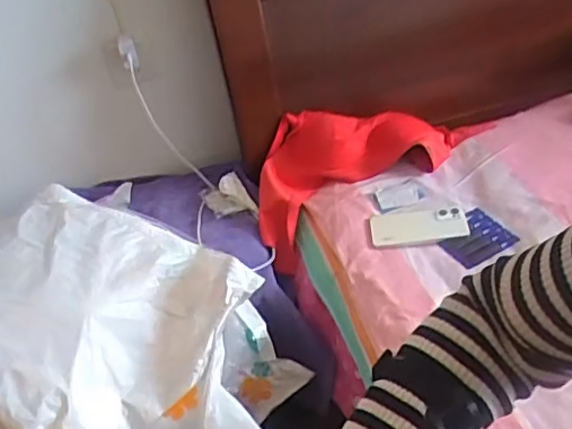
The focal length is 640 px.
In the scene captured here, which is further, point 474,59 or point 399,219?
point 474,59

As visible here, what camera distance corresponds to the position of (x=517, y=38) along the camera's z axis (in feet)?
4.153

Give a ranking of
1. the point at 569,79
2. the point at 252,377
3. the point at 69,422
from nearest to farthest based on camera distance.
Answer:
the point at 69,422 → the point at 252,377 → the point at 569,79

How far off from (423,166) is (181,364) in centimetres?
54.5

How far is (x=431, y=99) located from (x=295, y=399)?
0.617 meters

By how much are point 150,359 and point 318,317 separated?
0.285 m

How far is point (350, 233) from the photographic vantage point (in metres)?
1.080

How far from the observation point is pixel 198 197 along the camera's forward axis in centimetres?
125.5

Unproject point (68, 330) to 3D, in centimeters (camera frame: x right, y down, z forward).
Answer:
(-32.9, 17.5, 97.0)

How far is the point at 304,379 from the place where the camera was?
1067mm

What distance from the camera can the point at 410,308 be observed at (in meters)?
0.950

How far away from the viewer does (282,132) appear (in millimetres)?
1176

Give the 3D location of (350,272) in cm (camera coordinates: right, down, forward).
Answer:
(10.2, 9.2, 102.3)

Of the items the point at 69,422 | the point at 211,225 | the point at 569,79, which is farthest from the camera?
the point at 569,79

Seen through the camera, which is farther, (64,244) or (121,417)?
(64,244)

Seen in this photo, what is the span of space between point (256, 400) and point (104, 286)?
1.005 ft

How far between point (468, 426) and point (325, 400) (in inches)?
27.93

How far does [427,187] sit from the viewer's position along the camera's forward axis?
113.5 cm

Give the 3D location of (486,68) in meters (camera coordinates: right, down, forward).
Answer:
(0.393, -0.286, 1.262)

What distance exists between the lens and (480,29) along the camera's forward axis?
4.028 feet

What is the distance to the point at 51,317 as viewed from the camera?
970 mm

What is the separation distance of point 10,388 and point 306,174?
1.969ft

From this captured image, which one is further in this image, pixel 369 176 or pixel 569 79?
pixel 569 79
